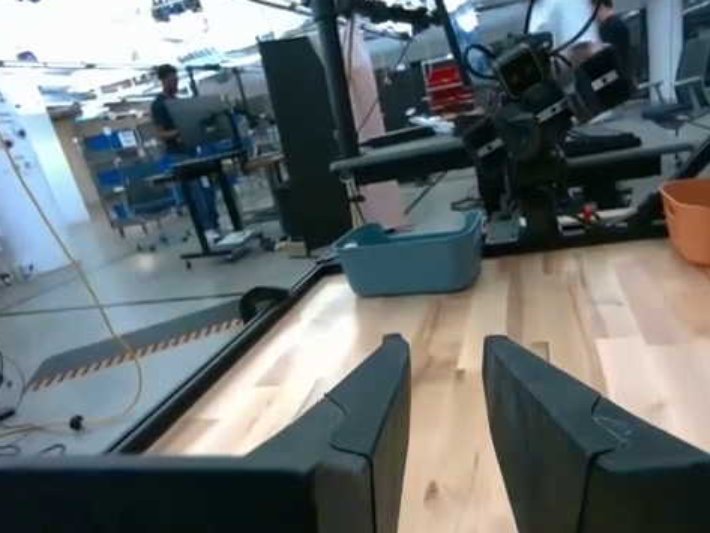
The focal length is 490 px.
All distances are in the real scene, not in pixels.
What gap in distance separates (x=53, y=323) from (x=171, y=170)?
1551 millimetres

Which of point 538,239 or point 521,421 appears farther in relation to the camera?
point 538,239

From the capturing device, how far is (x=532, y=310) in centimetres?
54.1

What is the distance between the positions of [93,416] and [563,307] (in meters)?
2.49

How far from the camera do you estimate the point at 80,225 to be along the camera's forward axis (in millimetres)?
5577

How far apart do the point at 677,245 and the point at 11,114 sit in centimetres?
600.6

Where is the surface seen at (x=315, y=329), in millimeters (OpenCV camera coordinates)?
(-48, 81, 637)

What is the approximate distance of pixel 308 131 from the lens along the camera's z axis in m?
3.64

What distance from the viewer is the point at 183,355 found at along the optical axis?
2898 mm

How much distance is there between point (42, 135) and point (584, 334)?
6.02 metres

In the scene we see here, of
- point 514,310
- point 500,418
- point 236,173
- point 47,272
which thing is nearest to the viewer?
point 500,418

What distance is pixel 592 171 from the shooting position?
98.2 cm

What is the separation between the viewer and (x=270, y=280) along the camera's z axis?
12.900 feet

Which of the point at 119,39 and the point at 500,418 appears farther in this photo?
the point at 119,39

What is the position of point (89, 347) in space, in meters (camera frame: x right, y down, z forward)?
(-1.734, 0.535, 3.367)

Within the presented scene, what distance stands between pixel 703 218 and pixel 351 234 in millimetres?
473

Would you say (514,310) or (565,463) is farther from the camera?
(514,310)

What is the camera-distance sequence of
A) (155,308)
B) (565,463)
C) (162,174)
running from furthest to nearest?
(162,174) → (155,308) → (565,463)

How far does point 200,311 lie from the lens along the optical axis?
3.58 metres

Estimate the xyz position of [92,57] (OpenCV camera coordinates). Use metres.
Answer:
(-2.570, -2.059, 5.056)

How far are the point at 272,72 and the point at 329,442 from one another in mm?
3821

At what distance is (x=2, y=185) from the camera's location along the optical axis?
5.05 metres

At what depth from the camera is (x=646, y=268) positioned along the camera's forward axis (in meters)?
0.57
